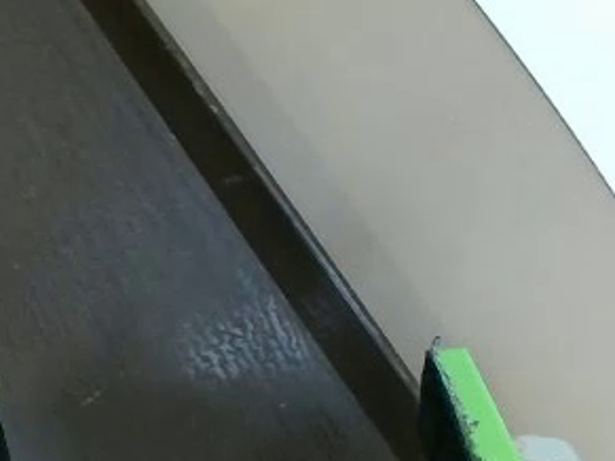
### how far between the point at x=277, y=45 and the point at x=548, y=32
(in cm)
Around 9.9 cm

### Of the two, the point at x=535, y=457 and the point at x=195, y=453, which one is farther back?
The point at x=195, y=453

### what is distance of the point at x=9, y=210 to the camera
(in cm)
Around 25.6 cm

